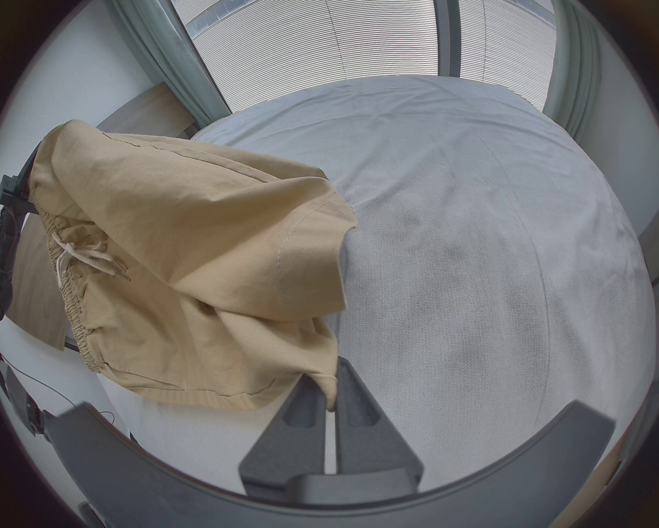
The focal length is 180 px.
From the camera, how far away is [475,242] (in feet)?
0.50

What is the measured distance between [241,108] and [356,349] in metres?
1.41

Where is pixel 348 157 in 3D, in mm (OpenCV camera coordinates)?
(32, -172, 264)

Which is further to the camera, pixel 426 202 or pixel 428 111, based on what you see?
pixel 428 111

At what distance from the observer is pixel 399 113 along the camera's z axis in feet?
1.04

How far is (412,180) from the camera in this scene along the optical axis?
0.688 feet

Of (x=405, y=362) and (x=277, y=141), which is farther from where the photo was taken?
(x=277, y=141)

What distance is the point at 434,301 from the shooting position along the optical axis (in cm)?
14.2

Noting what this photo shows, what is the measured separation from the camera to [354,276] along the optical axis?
0.17 metres

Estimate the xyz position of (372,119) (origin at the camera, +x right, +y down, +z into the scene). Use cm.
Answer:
(9.5, -31.9, 32.2)

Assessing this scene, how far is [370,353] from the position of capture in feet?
0.45

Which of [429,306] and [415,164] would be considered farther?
[415,164]

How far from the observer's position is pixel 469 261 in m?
0.15

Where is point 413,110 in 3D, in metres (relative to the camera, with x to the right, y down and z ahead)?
(0.199, -0.362, 0.316)

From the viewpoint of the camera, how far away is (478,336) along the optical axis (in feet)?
0.38

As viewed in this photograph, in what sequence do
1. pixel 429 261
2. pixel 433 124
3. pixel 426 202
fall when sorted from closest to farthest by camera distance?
pixel 429 261 < pixel 426 202 < pixel 433 124

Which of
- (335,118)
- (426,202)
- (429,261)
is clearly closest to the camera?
(429,261)

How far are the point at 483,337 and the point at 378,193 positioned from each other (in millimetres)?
193

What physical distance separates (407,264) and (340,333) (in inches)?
3.57

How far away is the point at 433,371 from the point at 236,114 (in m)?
1.33

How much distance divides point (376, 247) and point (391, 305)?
61 mm

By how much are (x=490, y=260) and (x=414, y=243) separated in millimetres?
83

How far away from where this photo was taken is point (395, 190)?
0.21 meters
